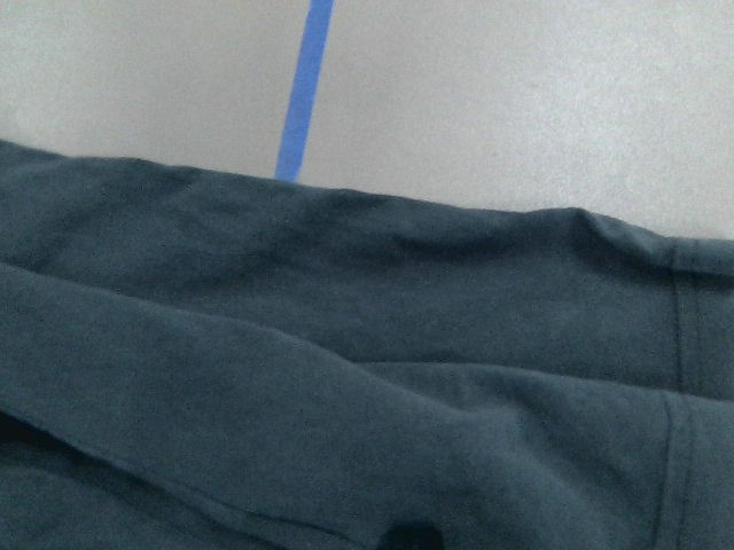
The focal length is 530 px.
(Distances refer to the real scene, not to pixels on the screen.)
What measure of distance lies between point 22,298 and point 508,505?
0.167 m

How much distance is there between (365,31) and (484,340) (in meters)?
0.134

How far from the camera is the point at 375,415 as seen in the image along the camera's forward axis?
0.150m

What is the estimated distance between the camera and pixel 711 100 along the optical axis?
0.202m

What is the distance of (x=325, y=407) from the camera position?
0.152 metres

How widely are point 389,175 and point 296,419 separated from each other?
0.320 feet

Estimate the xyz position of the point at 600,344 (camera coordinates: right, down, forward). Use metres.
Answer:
(0.076, 0.023, 0.174)

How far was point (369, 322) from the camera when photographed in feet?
0.595

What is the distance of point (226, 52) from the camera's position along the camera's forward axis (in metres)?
0.218

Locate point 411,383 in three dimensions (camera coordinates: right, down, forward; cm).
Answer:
(1.3, 3.5, 16.6)

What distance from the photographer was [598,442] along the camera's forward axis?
0.153 metres

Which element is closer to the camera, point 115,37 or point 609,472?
point 609,472

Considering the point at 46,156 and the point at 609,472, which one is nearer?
the point at 609,472

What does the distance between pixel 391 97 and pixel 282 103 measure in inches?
1.70

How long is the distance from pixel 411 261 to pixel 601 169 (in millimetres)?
81

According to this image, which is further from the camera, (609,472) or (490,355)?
(490,355)

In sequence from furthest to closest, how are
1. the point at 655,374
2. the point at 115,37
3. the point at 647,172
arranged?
the point at 115,37 → the point at 647,172 → the point at 655,374

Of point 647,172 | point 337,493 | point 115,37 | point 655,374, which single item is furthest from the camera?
point 115,37

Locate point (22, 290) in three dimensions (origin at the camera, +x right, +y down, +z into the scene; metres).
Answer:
(-0.118, 0.006, 0.180)

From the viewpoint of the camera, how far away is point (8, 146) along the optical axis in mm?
206

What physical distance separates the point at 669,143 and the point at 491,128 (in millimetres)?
66

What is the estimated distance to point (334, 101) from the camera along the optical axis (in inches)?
8.26

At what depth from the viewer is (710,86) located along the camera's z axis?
203 millimetres
